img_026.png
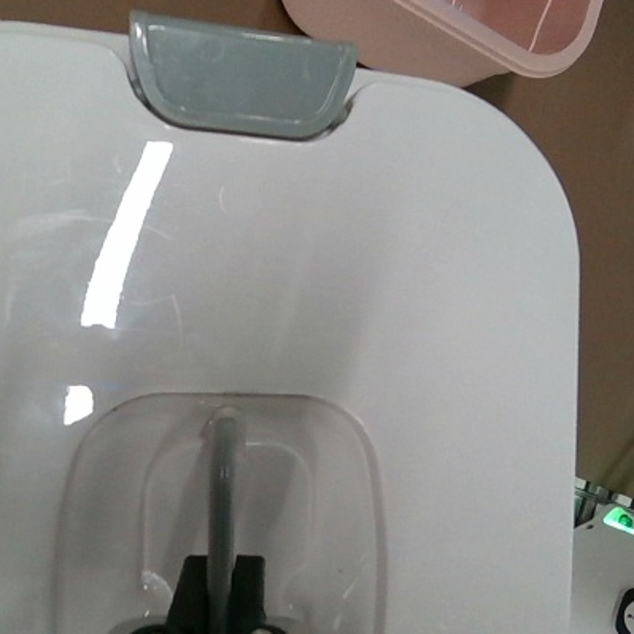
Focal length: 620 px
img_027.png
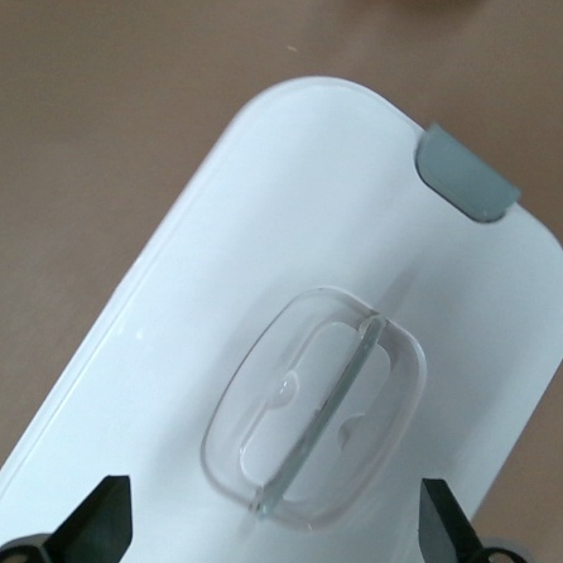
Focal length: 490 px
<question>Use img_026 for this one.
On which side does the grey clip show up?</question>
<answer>left</answer>
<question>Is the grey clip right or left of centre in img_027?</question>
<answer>right</answer>
